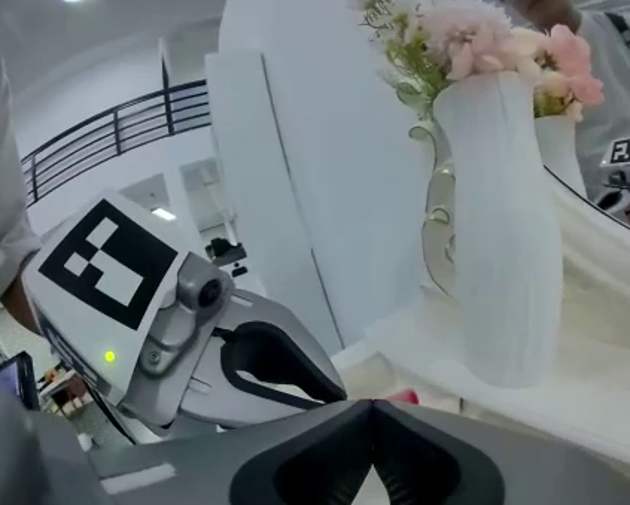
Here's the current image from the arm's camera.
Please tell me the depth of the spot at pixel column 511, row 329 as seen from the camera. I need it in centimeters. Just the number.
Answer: 11.8
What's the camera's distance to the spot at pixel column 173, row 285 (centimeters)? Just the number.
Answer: 11.4
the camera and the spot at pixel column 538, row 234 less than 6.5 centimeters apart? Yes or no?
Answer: No.
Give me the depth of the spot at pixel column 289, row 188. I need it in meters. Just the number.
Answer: 0.985
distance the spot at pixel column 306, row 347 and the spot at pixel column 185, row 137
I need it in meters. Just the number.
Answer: 4.160
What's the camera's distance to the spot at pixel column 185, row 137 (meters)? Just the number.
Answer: 3.293
